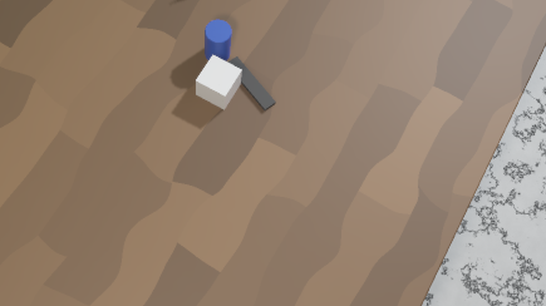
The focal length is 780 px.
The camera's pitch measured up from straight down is 21 degrees.
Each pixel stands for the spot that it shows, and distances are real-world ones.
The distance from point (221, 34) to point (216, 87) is 7 cm.
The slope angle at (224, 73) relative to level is 0 degrees.
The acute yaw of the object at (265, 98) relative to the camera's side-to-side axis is 51 degrees.
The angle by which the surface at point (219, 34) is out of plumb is 89 degrees.
